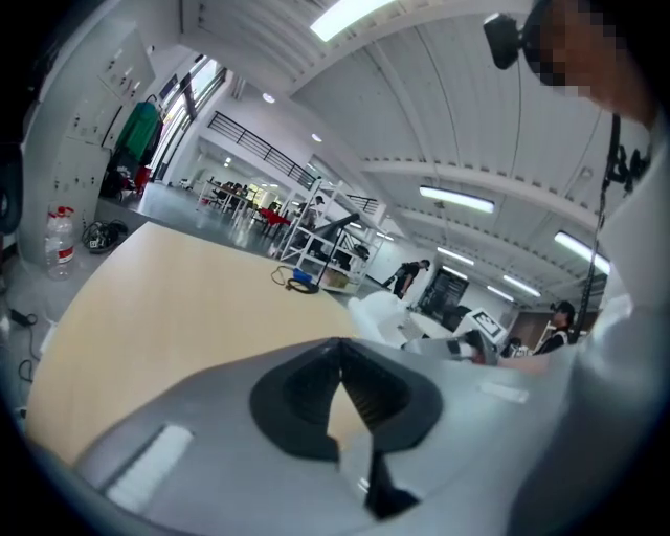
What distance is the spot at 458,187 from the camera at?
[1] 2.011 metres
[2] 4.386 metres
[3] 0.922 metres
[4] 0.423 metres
1
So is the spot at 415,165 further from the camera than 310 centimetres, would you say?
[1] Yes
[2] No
2
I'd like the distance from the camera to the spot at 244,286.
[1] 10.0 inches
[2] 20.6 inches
2
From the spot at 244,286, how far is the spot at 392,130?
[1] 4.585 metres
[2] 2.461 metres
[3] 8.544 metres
2
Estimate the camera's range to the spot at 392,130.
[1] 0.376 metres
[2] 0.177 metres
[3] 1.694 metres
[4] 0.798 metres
3
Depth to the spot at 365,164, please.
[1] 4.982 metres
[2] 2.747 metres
2
